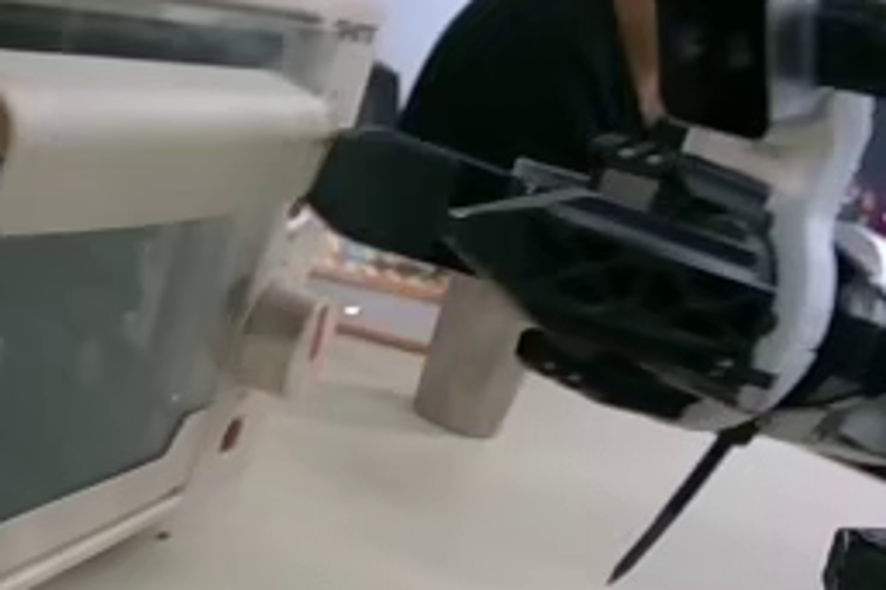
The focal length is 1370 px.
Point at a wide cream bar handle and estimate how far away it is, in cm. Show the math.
Location: (101, 143)
Opposite edges: (105, 225), (115, 60)
Size in the image = √((115 − 105)² + (225 − 60)²) = 165 px
Real size ≈ 3.3 cm
Depth = focal length × real size / size in the image = 1370 × 3.3 / 165 = 27.4 cm
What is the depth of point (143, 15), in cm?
28.9
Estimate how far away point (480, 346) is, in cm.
63.8
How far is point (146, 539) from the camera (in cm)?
45.5
